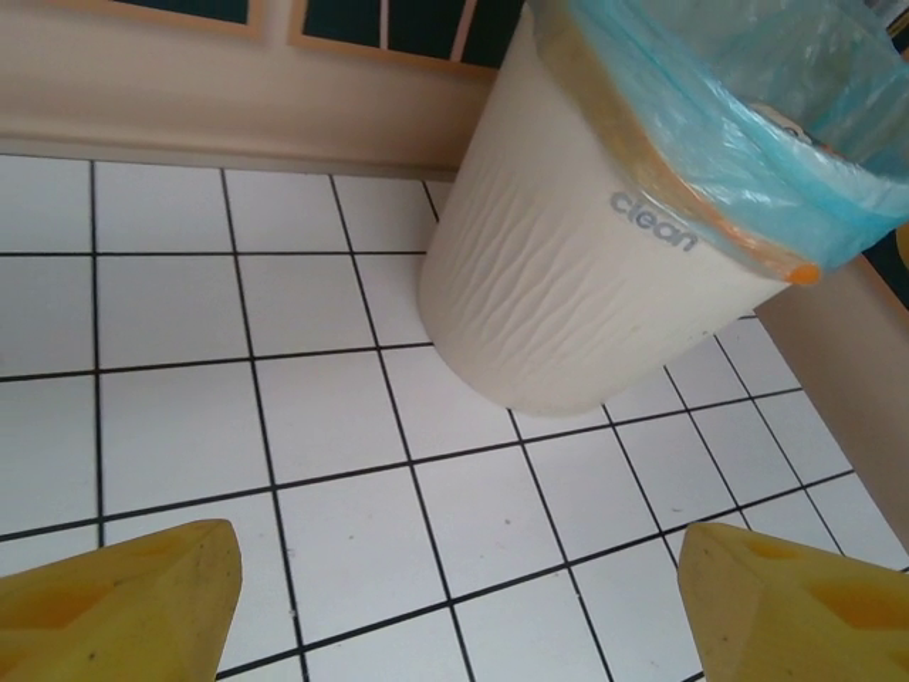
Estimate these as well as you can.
What about the bin at (x=568, y=284), within 700 millimeters of the jaw tips? (Y/N)

Y

